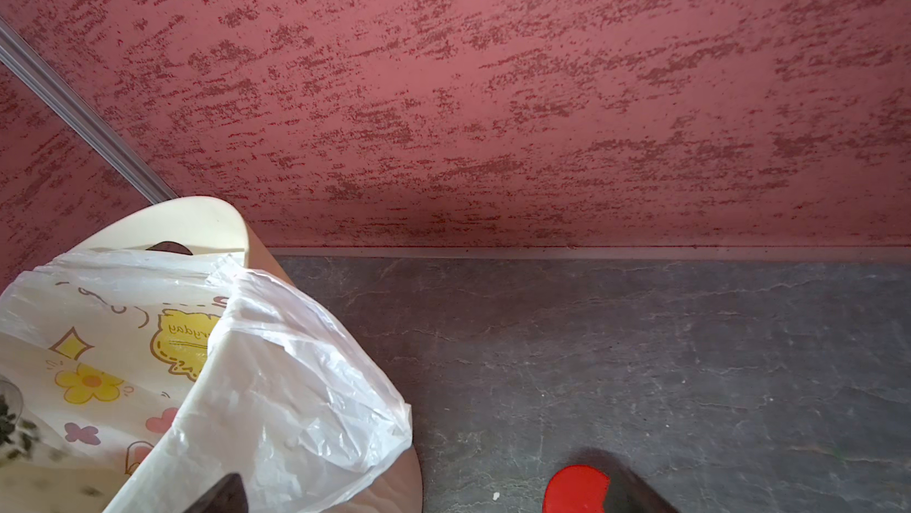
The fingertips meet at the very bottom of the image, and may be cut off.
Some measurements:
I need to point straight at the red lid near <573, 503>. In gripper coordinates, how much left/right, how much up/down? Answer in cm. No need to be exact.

right 12 cm / down 20 cm

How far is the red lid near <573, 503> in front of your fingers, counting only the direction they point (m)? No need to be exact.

0.14 m

